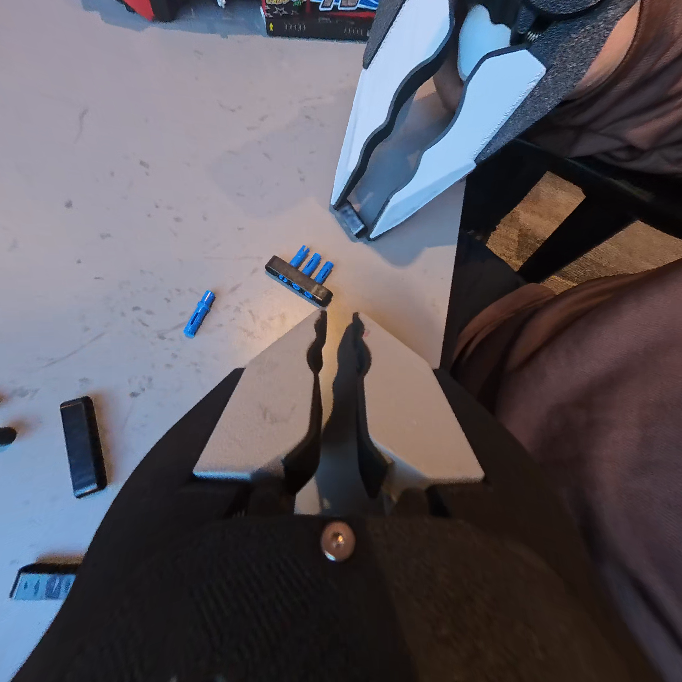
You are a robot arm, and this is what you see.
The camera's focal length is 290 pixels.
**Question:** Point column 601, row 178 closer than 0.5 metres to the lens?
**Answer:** yes

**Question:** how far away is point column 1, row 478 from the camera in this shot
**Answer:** 0.112 metres

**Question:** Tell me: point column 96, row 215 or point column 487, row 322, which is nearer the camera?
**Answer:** point column 96, row 215

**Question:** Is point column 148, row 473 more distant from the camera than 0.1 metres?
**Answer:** no

